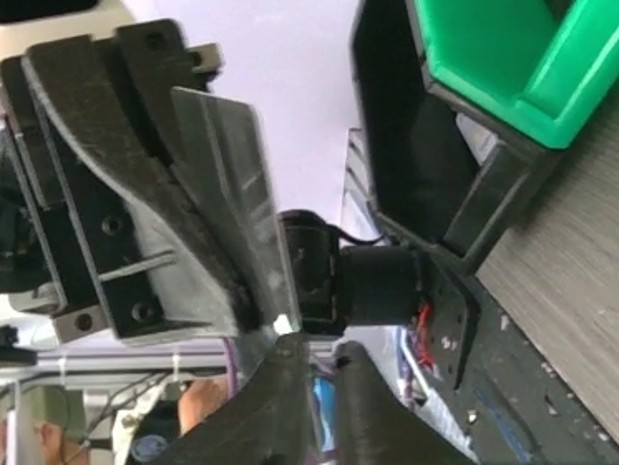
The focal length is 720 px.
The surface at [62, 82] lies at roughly 23 centimetres from the camera.
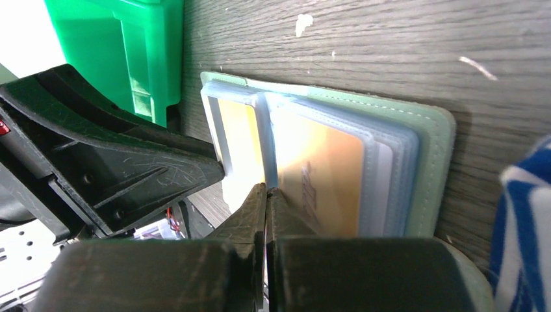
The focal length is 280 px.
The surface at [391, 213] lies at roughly 9 centimetres from the camera.
